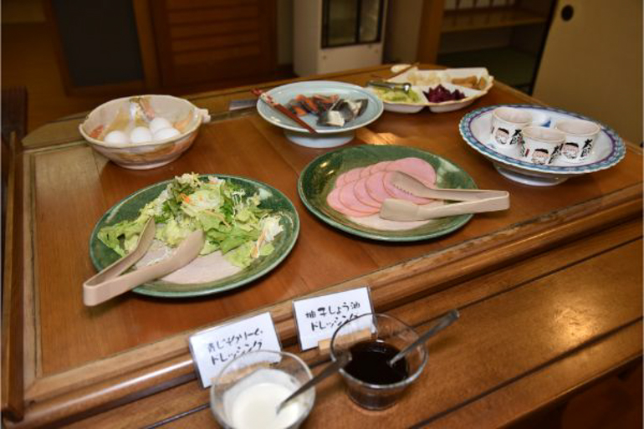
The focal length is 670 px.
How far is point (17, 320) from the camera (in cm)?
76.0
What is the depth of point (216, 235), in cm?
84.6
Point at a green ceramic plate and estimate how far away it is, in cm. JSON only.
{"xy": [210, 287], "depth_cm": 78.1}
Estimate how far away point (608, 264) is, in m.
0.94
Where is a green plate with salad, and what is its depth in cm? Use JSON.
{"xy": [223, 222], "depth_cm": 85.4}
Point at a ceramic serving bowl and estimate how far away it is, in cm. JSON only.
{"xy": [144, 114], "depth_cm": 111.3}
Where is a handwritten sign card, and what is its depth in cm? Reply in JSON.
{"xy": [231, 344], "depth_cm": 74.3}
